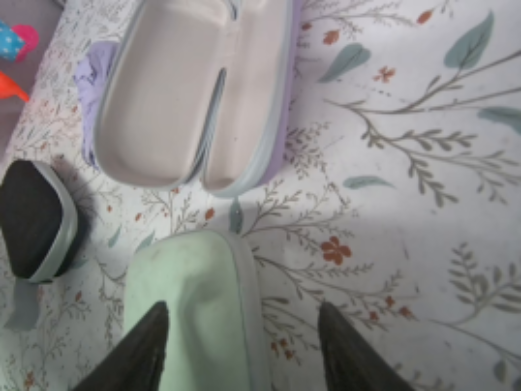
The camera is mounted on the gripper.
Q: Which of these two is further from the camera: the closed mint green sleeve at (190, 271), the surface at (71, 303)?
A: surface at (71, 303)
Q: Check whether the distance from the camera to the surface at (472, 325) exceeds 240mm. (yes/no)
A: no
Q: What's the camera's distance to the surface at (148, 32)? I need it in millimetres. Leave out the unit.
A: 185
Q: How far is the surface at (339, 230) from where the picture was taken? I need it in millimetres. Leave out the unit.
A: 128
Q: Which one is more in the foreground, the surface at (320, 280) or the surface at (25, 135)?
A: surface at (320, 280)
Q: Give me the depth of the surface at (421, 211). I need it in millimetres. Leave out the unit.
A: 115
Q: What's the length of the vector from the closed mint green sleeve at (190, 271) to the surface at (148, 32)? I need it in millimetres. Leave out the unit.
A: 199
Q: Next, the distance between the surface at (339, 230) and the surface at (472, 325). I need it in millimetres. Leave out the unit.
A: 61
